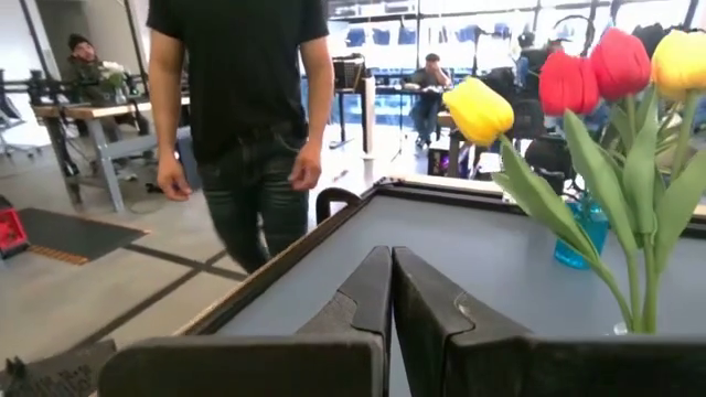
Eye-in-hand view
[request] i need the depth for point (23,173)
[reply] 396 cm
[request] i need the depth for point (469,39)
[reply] 394 cm
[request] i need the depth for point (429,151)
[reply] 279 cm
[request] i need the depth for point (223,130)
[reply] 92 cm
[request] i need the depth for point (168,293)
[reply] 188 cm
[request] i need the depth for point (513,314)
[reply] 45 cm
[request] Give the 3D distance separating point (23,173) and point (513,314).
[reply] 529 cm
